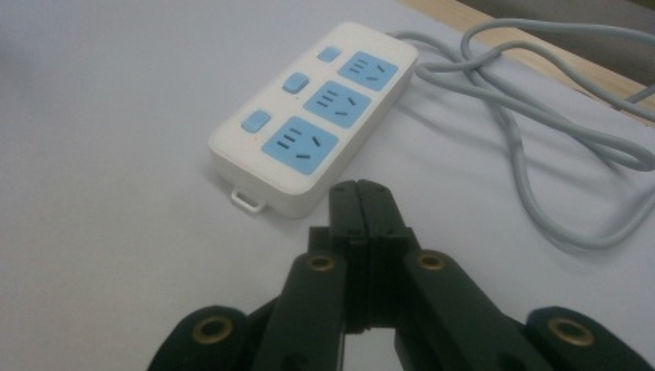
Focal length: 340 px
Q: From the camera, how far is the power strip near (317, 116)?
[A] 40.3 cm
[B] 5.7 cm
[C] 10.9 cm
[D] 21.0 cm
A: D
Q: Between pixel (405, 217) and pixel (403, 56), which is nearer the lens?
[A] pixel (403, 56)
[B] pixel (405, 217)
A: B
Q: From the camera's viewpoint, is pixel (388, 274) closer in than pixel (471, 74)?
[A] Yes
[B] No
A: A
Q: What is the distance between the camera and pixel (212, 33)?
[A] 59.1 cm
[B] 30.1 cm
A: B
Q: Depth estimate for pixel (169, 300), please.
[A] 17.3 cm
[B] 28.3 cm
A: A
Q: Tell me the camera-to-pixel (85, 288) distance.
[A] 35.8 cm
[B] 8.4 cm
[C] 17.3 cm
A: C
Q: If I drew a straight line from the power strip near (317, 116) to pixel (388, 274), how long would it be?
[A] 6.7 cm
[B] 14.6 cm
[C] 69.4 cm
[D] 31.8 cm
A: B
